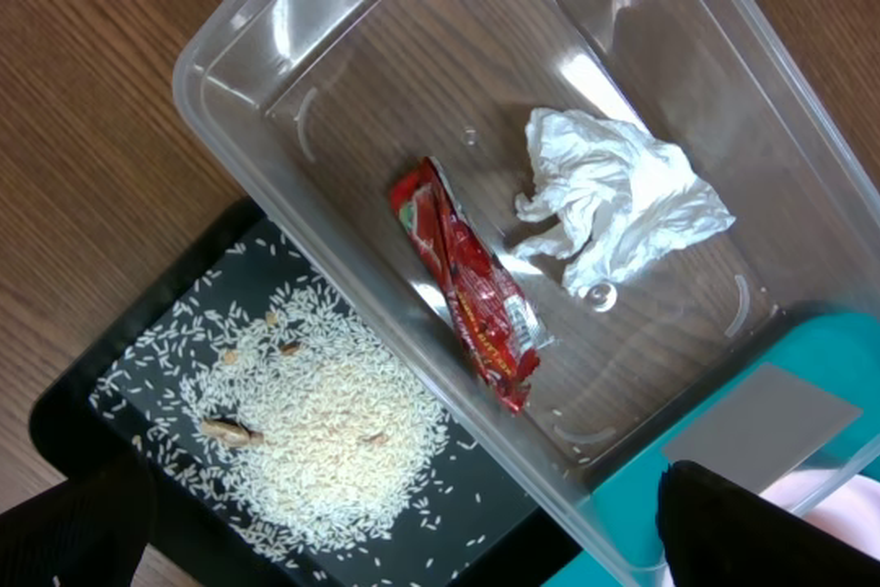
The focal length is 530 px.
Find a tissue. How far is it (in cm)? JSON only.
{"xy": [633, 204], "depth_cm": 24.7}
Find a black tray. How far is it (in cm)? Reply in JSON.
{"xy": [528, 548], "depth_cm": 33.1}
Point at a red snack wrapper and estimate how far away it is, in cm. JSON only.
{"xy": [496, 323], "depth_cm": 28.3}
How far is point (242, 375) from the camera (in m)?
0.306
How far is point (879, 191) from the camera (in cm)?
31.6
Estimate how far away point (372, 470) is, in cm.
32.3
